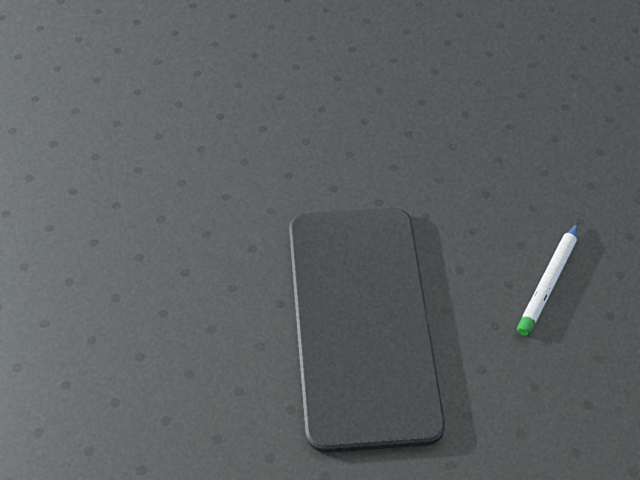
Q: I'd like to know the distance between point (459, 356) and the pen at (547, 282).
1. 0.707 m
2. 0.155 m
3. 0.072 m
4. 0.331 m
A: 3
Q: what depth is point (459, 356) at
1. 0.265 m
2. 0.400 m
3. 0.909 m
4. 0.603 m
A: 4
Q: depth check: point (169, 33) beyond point (299, 329)?
1. No
2. Yes
A: 2
Q: what depth is the phone at (363, 332) at
1. 0.329 m
2. 0.602 m
A: 2
